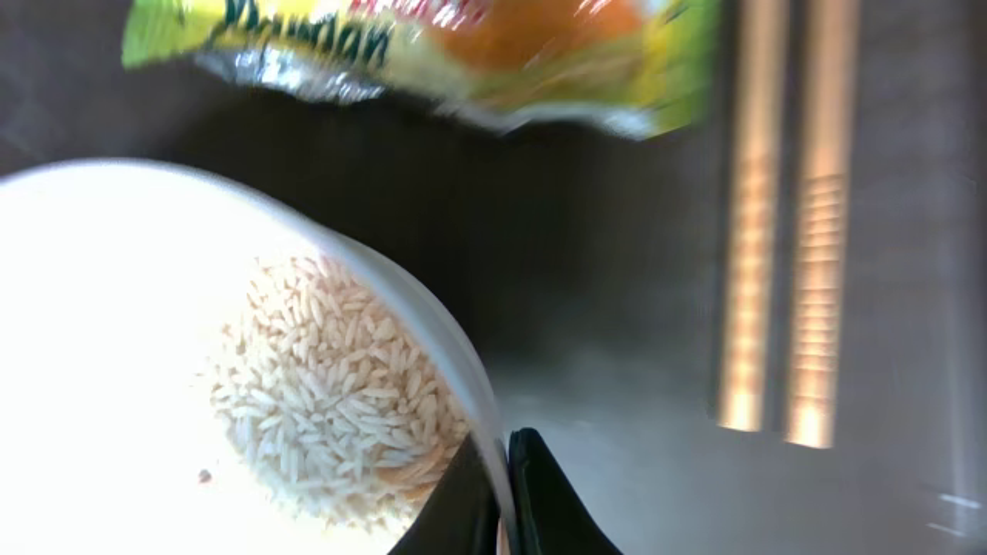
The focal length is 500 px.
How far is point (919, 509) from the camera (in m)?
0.146
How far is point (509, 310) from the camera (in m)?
0.136
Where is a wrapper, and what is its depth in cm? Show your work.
Pixel: (515, 62)
Endpoints: (208, 69), (707, 69)
Size in pixels = 707 − 208 = 499 px
Physical size ≈ 12.9 cm
Depth = focal length × physical size ÷ size in pixels = 500 × 12.9 ÷ 499 = 12.9 cm
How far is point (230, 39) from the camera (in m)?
0.119
